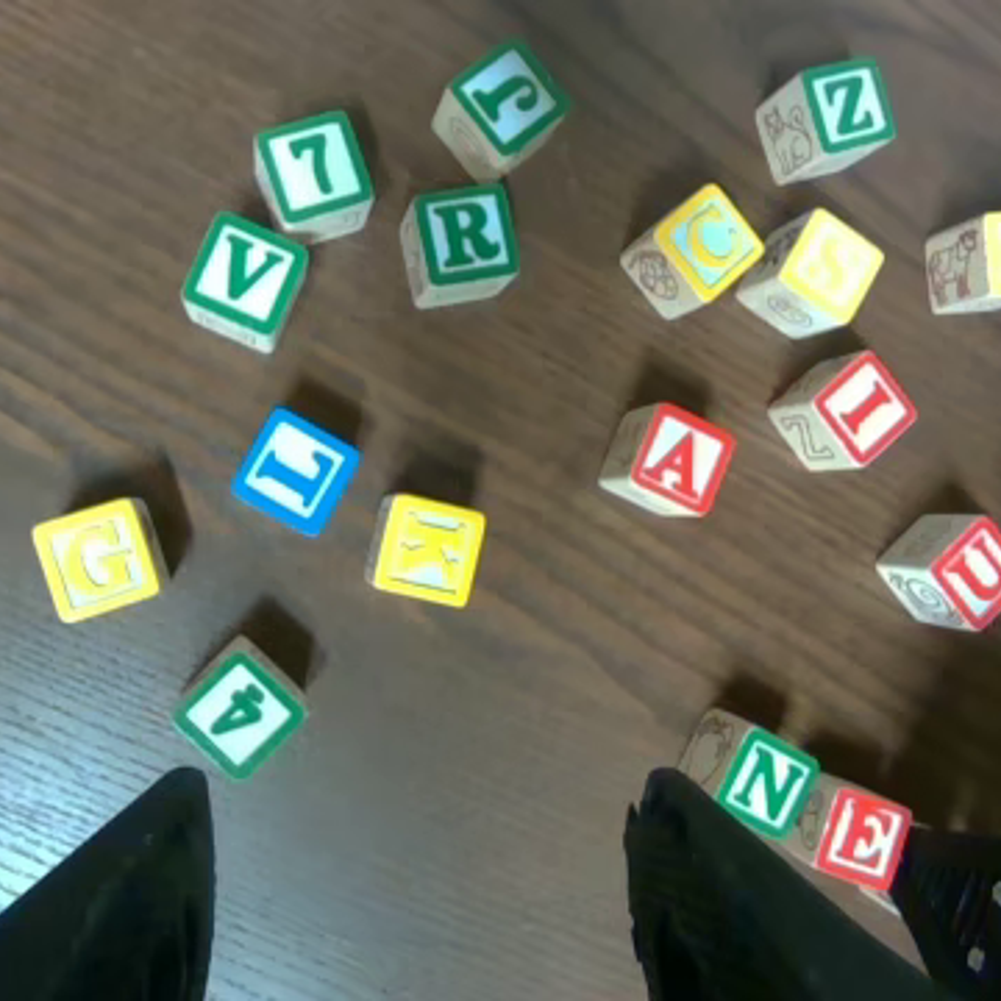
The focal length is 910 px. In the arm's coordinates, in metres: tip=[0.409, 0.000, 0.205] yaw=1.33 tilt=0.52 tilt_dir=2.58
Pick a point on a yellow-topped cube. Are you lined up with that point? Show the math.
Yellow-topped cube: pixel (807, 287)
Where the gripper would land: (296, 625)
Error right in the image ≈ 0.166 m
Error up in the image ≈ 0.115 m
Image right, in the arm's axes = (cos(yaw), sin(yaw)) = (cos(1.33), sin(1.33)) = (0.238, 0.971)
Image up, in the arm's axes = (-sin(yaw), cos(yaw)) = (-0.971, 0.238)
Move = error right × image right + error up × image up = 0.166 × (0.238, 0.971) + 0.115 × (-0.971, 0.238) = (-0.072, 0.189) m
New position = tip + move = (0.409, 0.000) + (-0.072, 0.189) = (0.337, 0.189) m
Length of the move = √((-0.072)² + 0.189²) = 0.202 m
Lined up (within 0.02 m)? 0.202 ≥ 0.02, so no
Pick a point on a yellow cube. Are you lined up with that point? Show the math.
Yellow cube: pixel (95, 543)
Where the gripper would land: (296, 625)
Error right in the image ≈ -0.060 m
Error up in the image ≈ 0.027 m
Image right, in the arm's axes = (cos(yaw), sin(yaw)) = (cos(1.33), sin(1.33)) = (0.238, 0.971)
Image up, in the arm's axes = (-sin(yaw), cos(yaw)) = (-0.971, 0.238)
Move = error right × image right + error up × image up = -0.060 × (0.238, 0.971) + 0.027 × (-0.971, 0.238) = (-0.040, -0.052) m
New position = tip + move = (0.409, 0.000) + (-0.040, -0.052) = (0.369, -0.052) m
Length of the move = √((-0.040)² + (-0.052)²) = 0.066 m
Lined up (within 0.02 m)? 0.066 ≥ 0.02, so no
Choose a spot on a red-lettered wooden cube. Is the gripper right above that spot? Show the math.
Red-lettered wooden cube: pixel (955, 571)
Where the gripper would land: (296, 625)
Error right in the image ≈ 0.223 m
Error up in the image ≈ 0.020 m
Image right, in the arm's axes = (cos(yaw), sin(yaw)) = (cos(1.33), sin(1.33)) = (0.238, 0.971)
Image up, in the arm's axes = (-sin(yaw), cos(yaw)) = (-0.971, 0.238)
Move = error right × image right + error up × image up = 0.223 × (0.238, 0.971) + 0.020 × (-0.971, 0.238) = (0.034, 0.221) m
New position = tip + move = (0.409, 0.000) + (0.034, 0.221) = (0.443, 0.221) m
Length of the move = √(0.034² + 0.221²) = 0.224 m
Lined up (within 0.02 m)? 0.224 ≥ 0.02, so no
